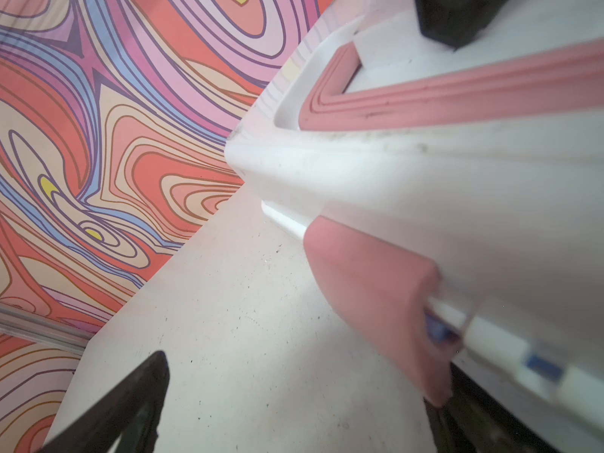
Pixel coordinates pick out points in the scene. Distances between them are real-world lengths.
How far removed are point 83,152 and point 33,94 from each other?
9.3 centimetres

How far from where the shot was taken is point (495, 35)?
0.246 feet

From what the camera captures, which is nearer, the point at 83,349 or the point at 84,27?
the point at 84,27

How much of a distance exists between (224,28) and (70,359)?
0.738 m

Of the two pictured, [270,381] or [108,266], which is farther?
[108,266]

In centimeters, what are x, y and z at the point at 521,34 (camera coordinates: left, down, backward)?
(-6.0, -4.9, -7.0)

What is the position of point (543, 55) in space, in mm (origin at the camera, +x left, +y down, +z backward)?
(-52, -34, -56)

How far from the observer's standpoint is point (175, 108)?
418 millimetres

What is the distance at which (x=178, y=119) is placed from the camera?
42.8cm

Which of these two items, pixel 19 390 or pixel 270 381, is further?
pixel 19 390

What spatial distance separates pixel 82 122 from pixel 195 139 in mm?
175

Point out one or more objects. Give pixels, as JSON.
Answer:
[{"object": "pink latch", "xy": [371, 290]}]

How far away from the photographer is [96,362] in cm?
46.9

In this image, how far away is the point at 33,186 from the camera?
0.427 metres

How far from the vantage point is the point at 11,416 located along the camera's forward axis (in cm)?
45.9

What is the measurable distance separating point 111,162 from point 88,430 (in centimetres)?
50.0

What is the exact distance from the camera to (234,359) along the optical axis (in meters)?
0.239

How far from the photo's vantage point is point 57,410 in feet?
1.668
